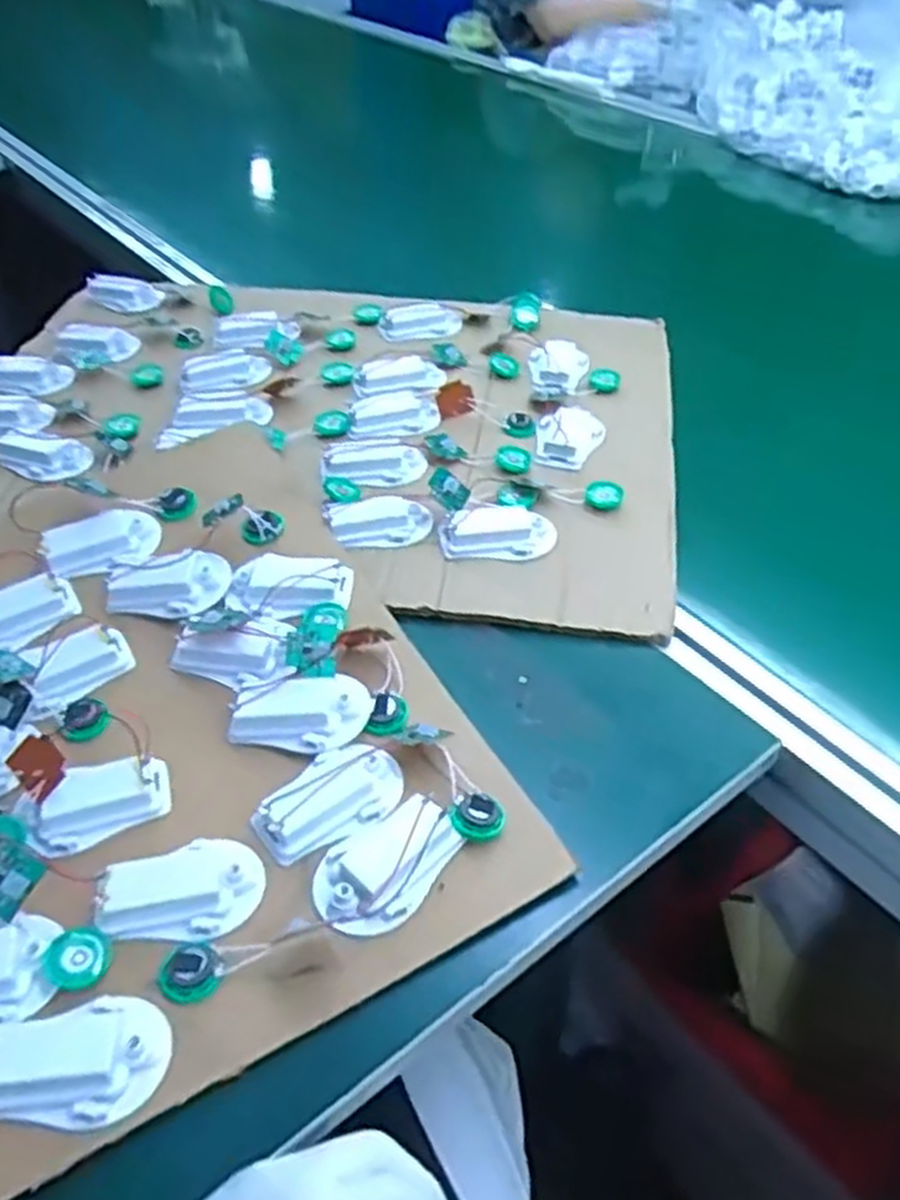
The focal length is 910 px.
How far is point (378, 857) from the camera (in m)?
0.442
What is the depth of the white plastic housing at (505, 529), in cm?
63.9
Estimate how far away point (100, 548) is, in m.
0.604
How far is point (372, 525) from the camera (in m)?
0.641
